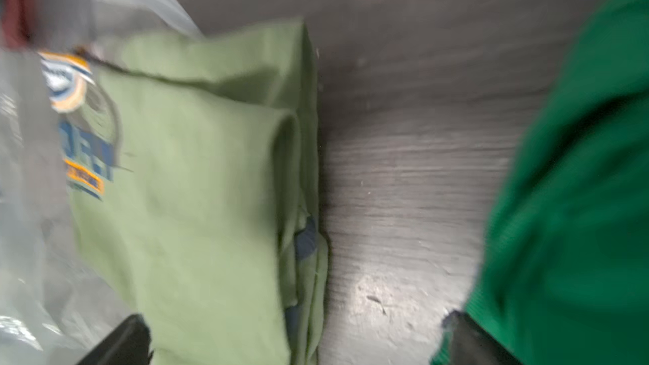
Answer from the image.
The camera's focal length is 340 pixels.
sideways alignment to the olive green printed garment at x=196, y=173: left by 2 inches
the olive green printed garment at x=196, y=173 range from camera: 5 inches
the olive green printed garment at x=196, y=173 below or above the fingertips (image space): above
